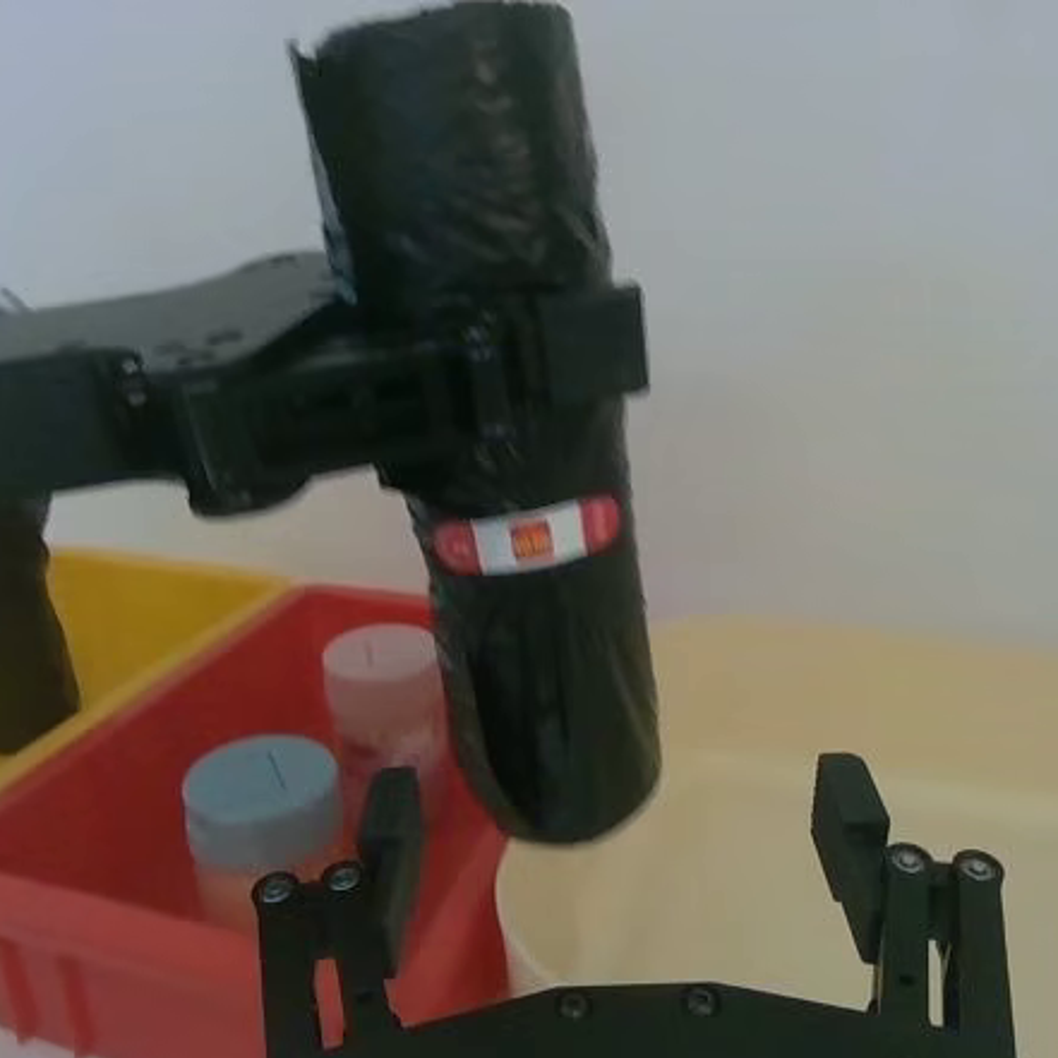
Give an estimate of the overall length of the red-and-white label near x=529, y=540. Tell me briefly.
around 3.3 cm
Tell me the width of the red-and-white label near x=529, y=540 in the real world. Tell me briefly.
I'd put it at 1.1 cm.
Say the depth of the red-and-white label near x=529, y=540. Tell me briefly.
Around 16.3 cm.
